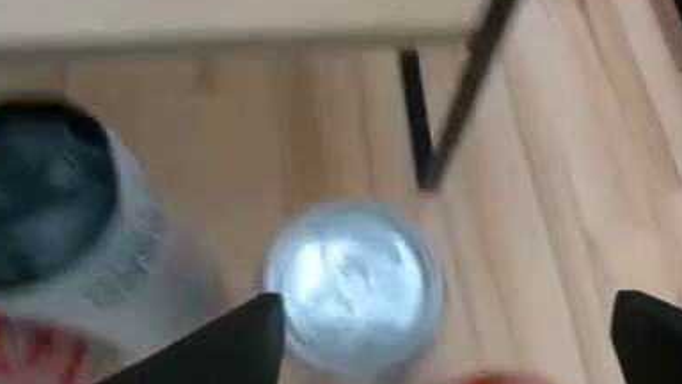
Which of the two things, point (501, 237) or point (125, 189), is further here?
point (501, 237)

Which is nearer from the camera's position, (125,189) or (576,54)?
(125,189)

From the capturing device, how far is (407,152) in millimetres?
331

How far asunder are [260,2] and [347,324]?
0.355ft

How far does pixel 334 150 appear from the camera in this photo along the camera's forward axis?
0.33 meters

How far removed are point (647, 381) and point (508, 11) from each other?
12.9 cm

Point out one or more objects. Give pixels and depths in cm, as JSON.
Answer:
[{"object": "silver-topped can", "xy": [354, 285], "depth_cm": 18.1}]

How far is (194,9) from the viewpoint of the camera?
19.2 cm

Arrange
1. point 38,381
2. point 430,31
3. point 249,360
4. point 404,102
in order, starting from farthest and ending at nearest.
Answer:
point 404,102 > point 38,381 > point 430,31 > point 249,360

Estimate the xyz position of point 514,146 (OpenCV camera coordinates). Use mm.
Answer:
(103, -27, 333)

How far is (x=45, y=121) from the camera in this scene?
0.17 metres

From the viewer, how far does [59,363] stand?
0.23m

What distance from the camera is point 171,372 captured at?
2.89 inches

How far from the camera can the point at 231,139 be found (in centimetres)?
33.1

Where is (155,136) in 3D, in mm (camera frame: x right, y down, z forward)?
(-102, -31, 331)

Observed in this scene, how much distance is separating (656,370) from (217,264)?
0.25 meters

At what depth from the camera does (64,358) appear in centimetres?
22.9
